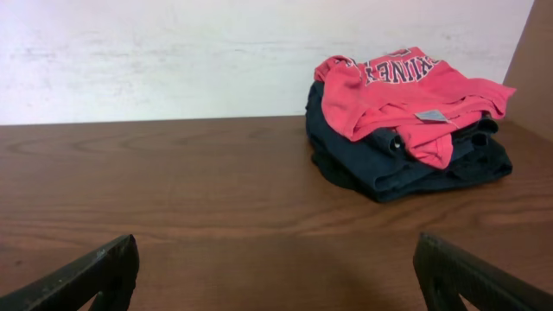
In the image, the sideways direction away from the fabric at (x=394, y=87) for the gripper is left.
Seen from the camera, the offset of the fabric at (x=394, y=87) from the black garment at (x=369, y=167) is 0.068 meters right, 0.119 meters up and 0.085 meters forward.
